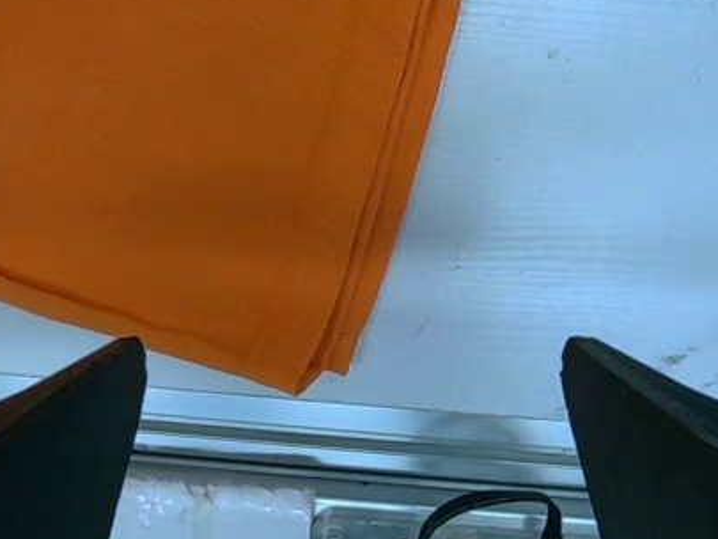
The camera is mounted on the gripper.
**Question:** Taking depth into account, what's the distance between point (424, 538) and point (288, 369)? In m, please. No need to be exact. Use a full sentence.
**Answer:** The estimated distance from point (288, 369) to point (424, 538) is 0.09 metres.

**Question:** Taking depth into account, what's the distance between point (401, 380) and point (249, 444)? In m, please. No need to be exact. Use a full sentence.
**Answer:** The estimated distance from point (249, 444) to point (401, 380) is 0.07 metres.

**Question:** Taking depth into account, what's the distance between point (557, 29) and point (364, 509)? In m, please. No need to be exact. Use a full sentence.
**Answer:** The estimated distance from point (364, 509) to point (557, 29) is 0.21 metres.

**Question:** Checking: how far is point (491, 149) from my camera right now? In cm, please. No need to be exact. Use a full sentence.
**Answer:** From where the picture was taken, point (491, 149) is about 26 centimetres away.

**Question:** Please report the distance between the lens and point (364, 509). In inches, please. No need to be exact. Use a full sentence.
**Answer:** In this image, the depth of point (364, 509) is roughly 12 inches.

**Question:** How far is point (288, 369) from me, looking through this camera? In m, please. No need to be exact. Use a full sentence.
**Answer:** Point (288, 369) lies at roughly 0.28 metres from the camera.

